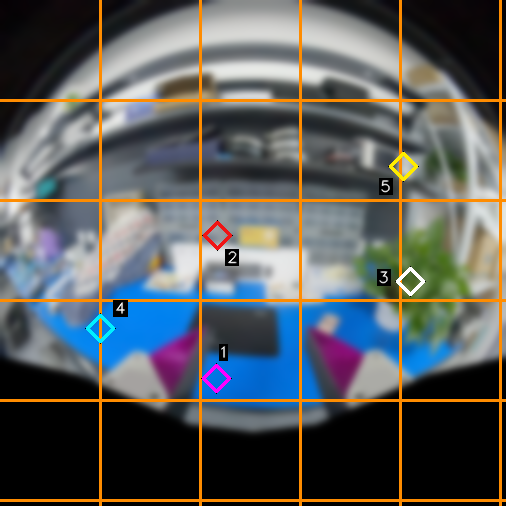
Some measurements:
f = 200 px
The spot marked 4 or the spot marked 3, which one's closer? the spot marked 3
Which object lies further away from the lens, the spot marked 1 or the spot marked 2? the spot marked 2
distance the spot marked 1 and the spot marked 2 54.9cm
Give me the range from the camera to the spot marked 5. 46.1cm
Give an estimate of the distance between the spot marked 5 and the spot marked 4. 114.0cm
